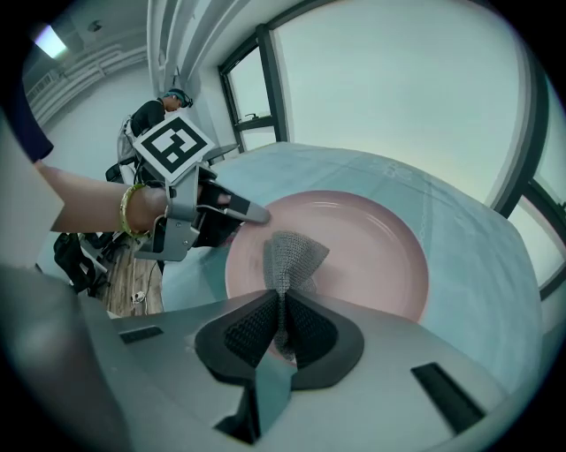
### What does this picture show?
A gripper holds a grey cloth over a pink plate on a table with a pale blue-green cover, while a second hand-held gripper with a square black-and-white marker reaches the plate's edge.

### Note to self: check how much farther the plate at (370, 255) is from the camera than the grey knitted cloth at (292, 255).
Approx. 49 millimetres.

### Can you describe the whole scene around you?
I'm looking at a table with a pale blue-green cover and a pink plate, in a room with large, dark-framed windows. A grey cloth is pinched between my black fingers, and a person's arm with a yellowish bracelet is next to another gripper at the left. Another person wearing dark clothes is in the background.

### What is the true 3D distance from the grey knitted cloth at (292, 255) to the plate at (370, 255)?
Approx. 128 millimetres.

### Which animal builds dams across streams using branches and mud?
Beavers build dams like that.

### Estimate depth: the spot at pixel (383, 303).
Approx. 117 millimetres.

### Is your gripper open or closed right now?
It is closed on a grey cloth.

